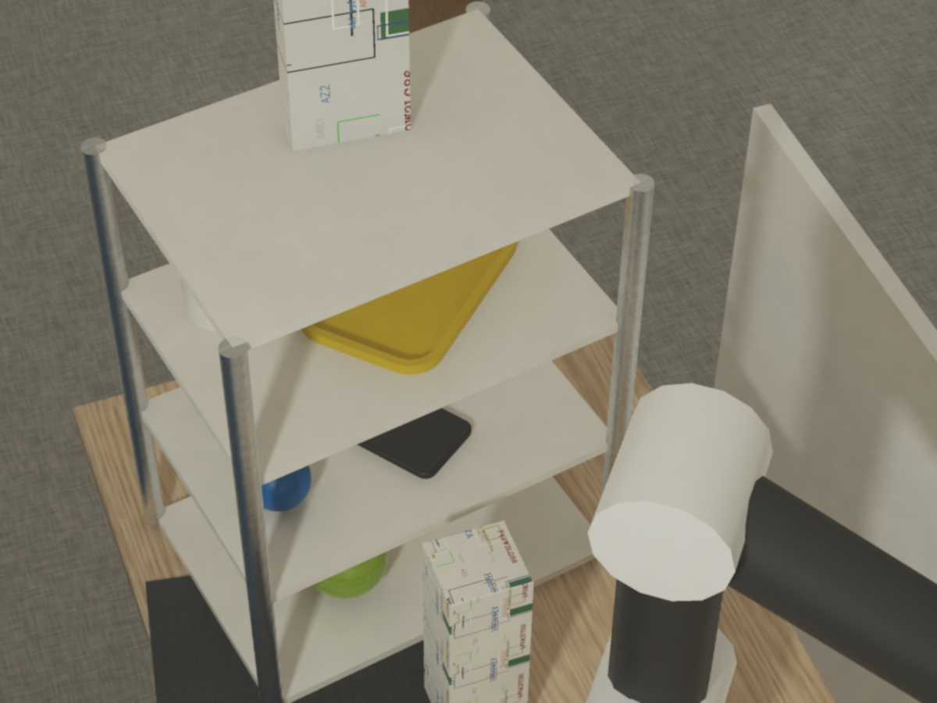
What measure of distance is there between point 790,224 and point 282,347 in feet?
2.198

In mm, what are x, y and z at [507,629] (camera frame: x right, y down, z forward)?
(32, 230, 1726)

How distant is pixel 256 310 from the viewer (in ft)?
5.028

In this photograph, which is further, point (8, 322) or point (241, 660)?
point (8, 322)

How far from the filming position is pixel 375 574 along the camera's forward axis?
1.893 m

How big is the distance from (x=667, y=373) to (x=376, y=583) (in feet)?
4.069

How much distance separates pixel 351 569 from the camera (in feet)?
6.158

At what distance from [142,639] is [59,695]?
0.131 metres

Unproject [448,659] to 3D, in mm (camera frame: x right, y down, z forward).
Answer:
(-17, 256, 1733)

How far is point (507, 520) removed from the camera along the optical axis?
1990 millimetres

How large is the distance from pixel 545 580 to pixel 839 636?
0.489 meters

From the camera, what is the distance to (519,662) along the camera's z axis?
5.802ft

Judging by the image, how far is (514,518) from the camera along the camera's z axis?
199.2cm

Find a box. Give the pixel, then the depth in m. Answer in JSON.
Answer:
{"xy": [476, 618], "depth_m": 1.699}

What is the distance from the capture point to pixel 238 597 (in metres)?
1.926

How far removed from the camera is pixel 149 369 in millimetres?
3071

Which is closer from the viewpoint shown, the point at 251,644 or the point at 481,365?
the point at 481,365

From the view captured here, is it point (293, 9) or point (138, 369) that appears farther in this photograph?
point (138, 369)
